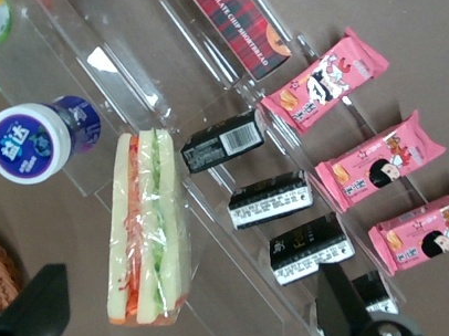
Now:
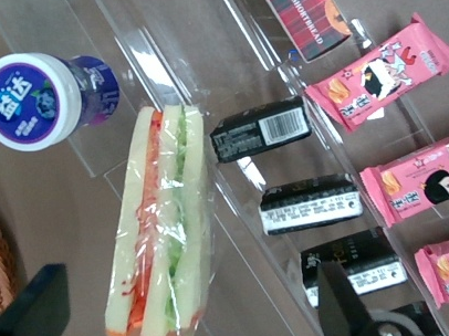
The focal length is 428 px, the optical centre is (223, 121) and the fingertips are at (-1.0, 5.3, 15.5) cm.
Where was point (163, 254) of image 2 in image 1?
[149, 254]
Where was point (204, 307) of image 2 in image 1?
[186, 293]
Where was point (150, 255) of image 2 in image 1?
[139, 257]
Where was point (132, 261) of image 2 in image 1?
[124, 263]
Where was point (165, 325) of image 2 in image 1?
[155, 309]
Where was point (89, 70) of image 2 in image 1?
[72, 109]
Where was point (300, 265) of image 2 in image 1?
[268, 252]
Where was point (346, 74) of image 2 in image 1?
[294, 85]
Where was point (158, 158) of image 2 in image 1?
[138, 177]
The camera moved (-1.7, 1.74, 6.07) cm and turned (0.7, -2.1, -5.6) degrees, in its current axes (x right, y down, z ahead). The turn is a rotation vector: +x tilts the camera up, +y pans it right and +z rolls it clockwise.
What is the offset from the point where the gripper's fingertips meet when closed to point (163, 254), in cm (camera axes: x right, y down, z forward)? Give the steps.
Match in image 1: (149, 254)
Lens distortion: small, but the parallax is too slight for a reliable depth
Depth by eye ≈ 23.8 cm
Right of the camera = (x - centre x) · depth / focal length = (163 - 223) · 23.8 / 428 = -3.3 cm
Down from the camera = (y - centre y) · depth / focal length = (254 - 121) · 23.8 / 428 = 7.4 cm
From the fingertips = (right, down, depth) - fingertips = (-3.3, 7.4, 23.8) - (-1.0, 5.3, 15.5) = (-2.3, 2.1, 8.3) cm
Between the fingers? no
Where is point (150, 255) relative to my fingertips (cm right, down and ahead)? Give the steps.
Match in image 1: (139, 257)
Lens distortion: small
With the camera's turn undone = (139, 257) rotated by (-0.7, 2.1, 5.6) degrees = (142, 254)
Shift in x = 142 - 150 = -8 px, too small to triangulate
Depth by eye ≈ 23.8 cm
Right of the camera = (x - centre x) · depth / focal length = (150 - 223) · 23.8 / 428 = -4.1 cm
Down from the camera = (y - centre y) · depth / focal length = (255 - 121) · 23.8 / 428 = 7.5 cm
From the fingertips = (right, down, depth) - fingertips = (-4.1, 7.5, 23.8) - (-1.0, 5.3, 15.5) = (-3.1, 2.2, 8.3) cm
Between the fingers? no
